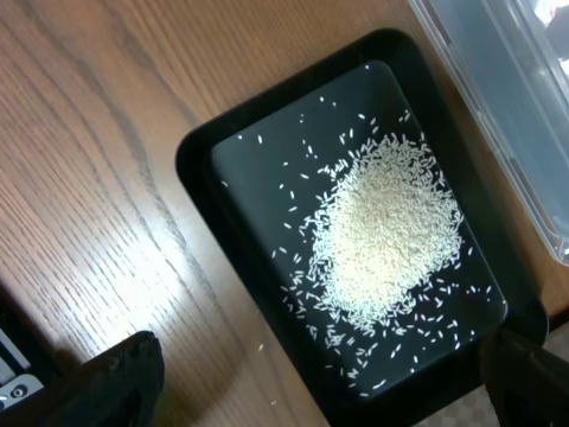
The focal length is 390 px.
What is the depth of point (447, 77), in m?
0.304
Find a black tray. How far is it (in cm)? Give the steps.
Pixel: (372, 78)
Edge pixels: (282, 83), (454, 399)
Size in the image = √((454 − 282)² + (399 − 83)²) = 360 px
Physical size ≈ 29.0 cm
Depth = focal length × physical size ÷ size in the image = 390 × 29.0 ÷ 360 = 31.4 cm
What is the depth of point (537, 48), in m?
0.213
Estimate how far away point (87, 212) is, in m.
0.295
